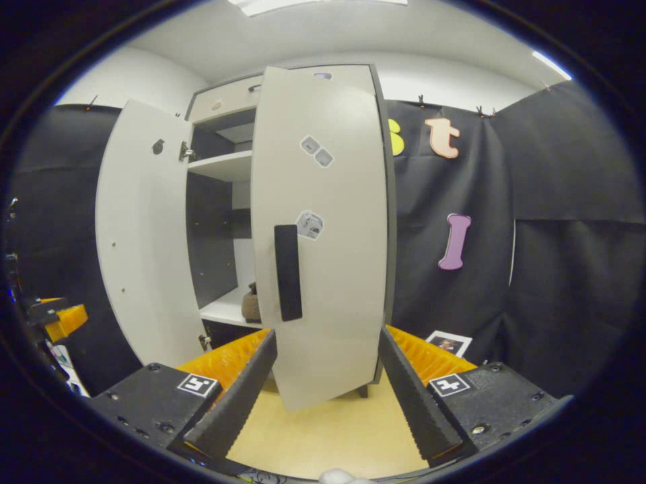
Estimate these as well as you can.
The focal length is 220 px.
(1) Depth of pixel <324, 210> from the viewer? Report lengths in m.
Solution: 0.357
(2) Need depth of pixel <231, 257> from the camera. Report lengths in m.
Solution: 0.742
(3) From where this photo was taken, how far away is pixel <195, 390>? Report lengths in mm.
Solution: 54
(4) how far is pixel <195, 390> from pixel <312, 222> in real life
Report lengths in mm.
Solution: 316
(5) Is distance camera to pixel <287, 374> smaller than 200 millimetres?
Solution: no
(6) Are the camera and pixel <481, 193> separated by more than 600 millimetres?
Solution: yes
